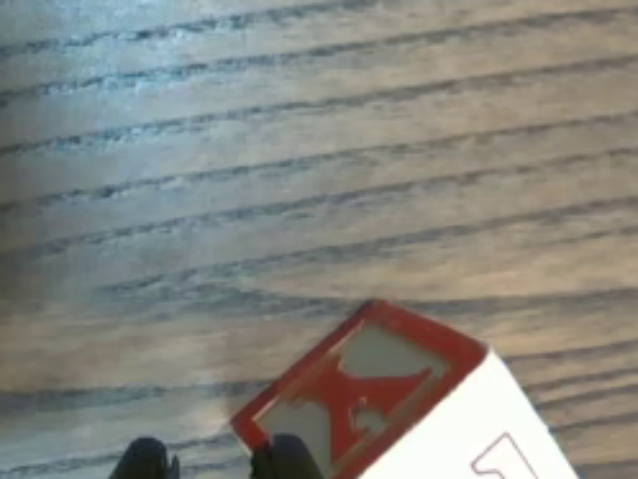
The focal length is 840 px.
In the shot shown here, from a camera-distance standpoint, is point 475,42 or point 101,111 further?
point 475,42

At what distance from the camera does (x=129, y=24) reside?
0.353ft

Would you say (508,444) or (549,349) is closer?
(508,444)

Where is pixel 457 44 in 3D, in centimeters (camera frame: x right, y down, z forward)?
(2.1, -3.0, 12.9)

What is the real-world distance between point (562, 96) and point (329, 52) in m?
0.042

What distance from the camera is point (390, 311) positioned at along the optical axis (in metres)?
0.125

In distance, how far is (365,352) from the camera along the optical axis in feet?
0.393

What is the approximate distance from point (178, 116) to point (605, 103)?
0.238ft

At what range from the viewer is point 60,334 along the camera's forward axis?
0.110m

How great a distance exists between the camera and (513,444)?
0.110 metres

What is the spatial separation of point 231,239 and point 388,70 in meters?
0.034

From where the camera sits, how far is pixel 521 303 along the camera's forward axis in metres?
0.141

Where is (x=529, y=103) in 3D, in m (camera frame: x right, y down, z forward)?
(0.033, -0.022, 0.136)

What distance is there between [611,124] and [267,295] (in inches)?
2.56

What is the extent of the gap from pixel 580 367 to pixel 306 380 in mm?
53

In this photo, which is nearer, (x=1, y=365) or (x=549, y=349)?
(x=1, y=365)

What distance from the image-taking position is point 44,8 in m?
0.103

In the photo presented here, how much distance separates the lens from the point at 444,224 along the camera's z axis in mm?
133

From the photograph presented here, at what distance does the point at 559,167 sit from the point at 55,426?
8.8cm

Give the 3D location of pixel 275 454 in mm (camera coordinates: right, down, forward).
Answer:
(-5, 22, 88)

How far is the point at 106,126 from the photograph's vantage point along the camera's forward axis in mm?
108
